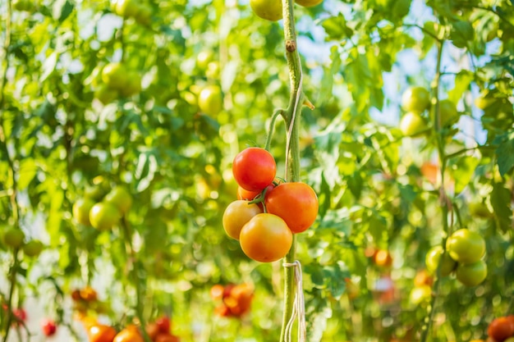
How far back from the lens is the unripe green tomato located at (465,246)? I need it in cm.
around 140.1cm

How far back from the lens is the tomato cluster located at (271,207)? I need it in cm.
around 103.3cm

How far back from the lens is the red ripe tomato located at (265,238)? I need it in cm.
around 100.0cm

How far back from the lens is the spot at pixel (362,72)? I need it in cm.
around 139.4cm

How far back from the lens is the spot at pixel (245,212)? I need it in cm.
around 105.5cm

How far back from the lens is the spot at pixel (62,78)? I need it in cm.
around 174.7cm

